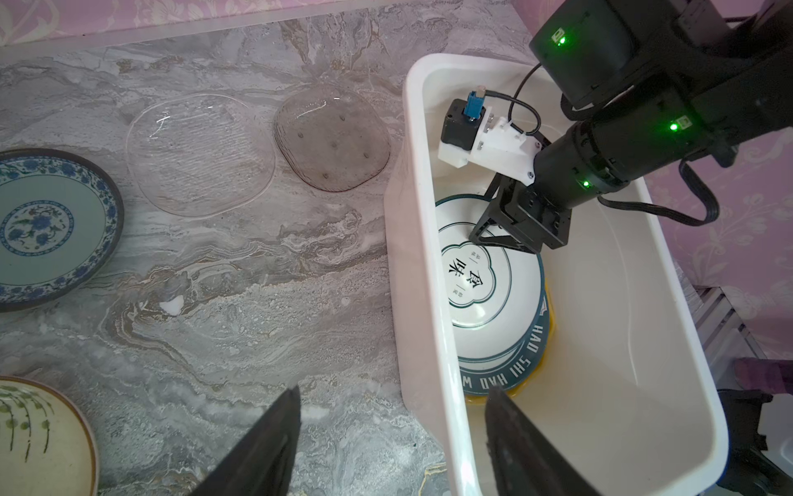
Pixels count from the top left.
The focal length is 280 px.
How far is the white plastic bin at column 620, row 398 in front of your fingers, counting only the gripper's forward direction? ~112 millimeters
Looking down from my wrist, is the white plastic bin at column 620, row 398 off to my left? no
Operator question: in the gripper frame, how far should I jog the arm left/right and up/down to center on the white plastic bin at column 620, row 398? right 218 millimeters, then down 156 millimeters
